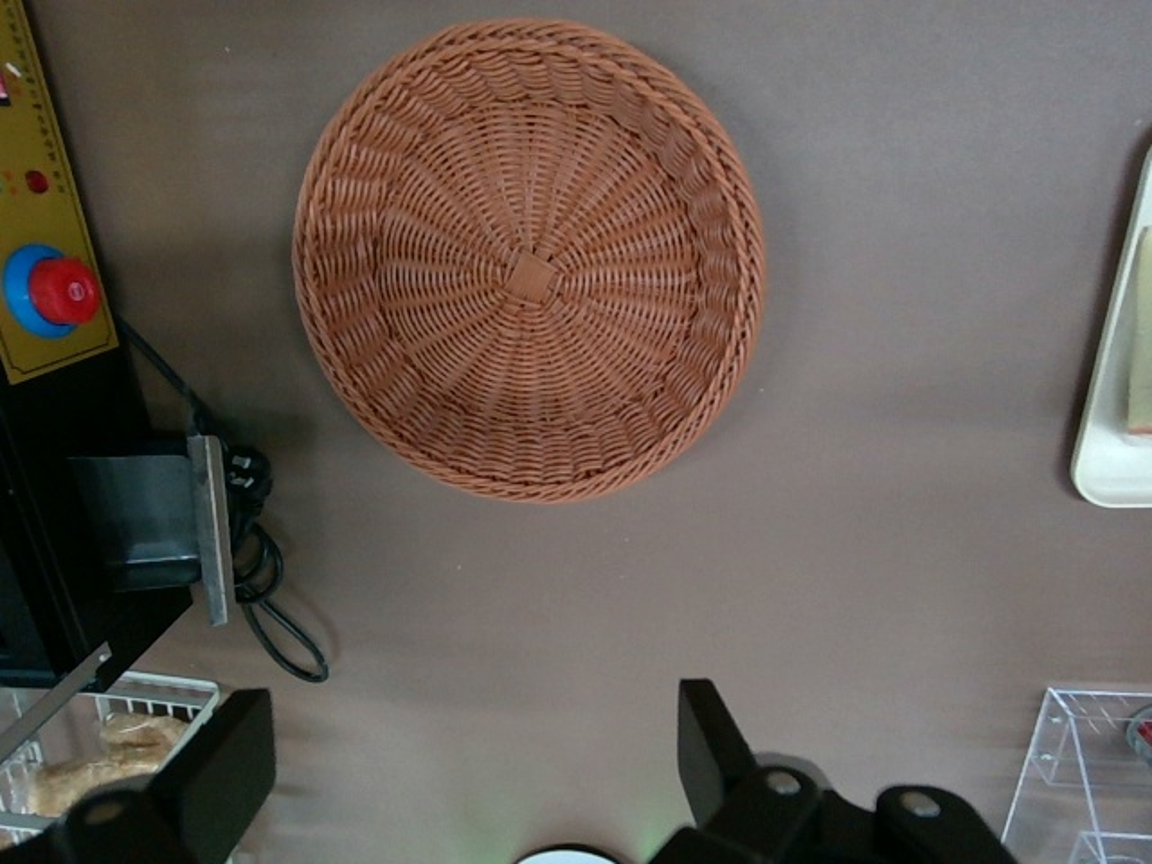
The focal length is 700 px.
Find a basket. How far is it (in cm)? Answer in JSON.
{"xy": [530, 243], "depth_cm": 46.6}
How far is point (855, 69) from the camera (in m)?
0.418
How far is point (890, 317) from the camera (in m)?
0.472
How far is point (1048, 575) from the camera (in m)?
0.535
